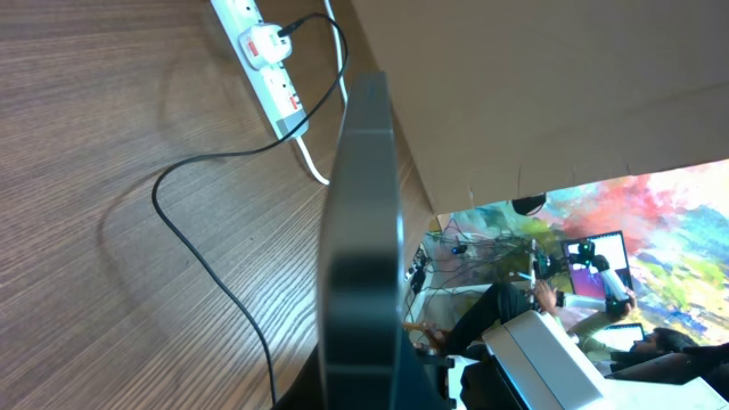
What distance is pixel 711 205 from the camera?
6.684ft

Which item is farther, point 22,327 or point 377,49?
point 377,49

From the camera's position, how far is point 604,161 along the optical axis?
76.4 cm

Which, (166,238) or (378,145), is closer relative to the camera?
(378,145)

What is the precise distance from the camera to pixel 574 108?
2.414 ft

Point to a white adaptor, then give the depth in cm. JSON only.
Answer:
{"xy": [264, 46], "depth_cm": 45.9}

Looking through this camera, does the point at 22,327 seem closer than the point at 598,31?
Yes

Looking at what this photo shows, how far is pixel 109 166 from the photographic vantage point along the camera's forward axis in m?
0.334

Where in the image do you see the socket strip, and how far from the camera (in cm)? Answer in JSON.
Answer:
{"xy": [273, 84], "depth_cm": 50.5}

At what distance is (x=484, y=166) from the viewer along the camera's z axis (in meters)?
0.870

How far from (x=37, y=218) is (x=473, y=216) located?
239.2 cm

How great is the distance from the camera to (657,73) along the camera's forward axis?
0.657 meters

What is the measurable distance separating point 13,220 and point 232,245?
19.6 cm

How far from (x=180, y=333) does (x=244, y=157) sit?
218 mm

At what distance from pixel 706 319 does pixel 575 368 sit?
309.8 centimetres

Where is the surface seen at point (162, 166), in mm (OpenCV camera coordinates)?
(-208, -40, 375)

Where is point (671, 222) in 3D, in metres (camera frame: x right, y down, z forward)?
(1.796, 0.097, 2.143)

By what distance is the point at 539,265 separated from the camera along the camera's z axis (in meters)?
2.147

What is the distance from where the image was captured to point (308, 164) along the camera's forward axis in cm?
57.0
